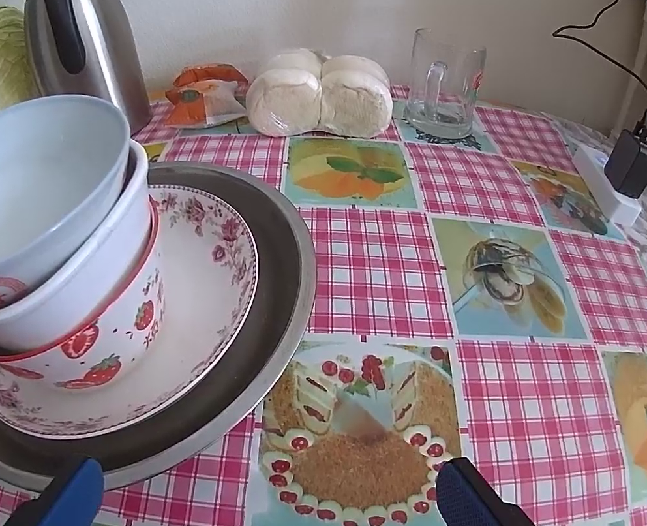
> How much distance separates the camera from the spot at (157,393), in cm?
About 17 cm.
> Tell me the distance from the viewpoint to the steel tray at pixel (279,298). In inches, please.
The steel tray at pixel (279,298) sits about 7 in away.
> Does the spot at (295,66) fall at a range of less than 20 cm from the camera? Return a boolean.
false
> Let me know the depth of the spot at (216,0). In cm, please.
Maybe 47 cm.
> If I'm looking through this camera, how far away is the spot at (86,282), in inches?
5 in.
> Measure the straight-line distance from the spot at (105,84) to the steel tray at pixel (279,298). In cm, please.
My estimate is 36 cm.
